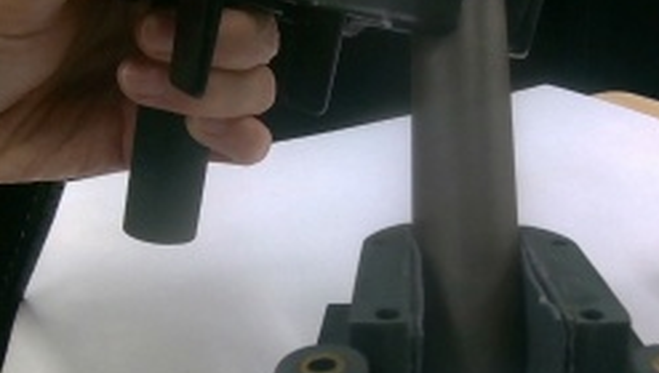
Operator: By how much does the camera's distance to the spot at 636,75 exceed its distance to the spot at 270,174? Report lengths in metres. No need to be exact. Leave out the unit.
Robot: 0.80
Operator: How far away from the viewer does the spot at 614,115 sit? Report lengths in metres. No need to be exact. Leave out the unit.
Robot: 0.51
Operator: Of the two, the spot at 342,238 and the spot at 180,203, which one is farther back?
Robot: spot at 342,238
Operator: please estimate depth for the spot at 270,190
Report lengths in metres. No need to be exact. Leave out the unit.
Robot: 0.46
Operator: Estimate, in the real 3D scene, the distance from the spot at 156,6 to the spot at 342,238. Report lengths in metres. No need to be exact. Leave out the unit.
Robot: 0.21
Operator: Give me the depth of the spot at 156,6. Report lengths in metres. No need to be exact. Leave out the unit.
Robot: 0.18
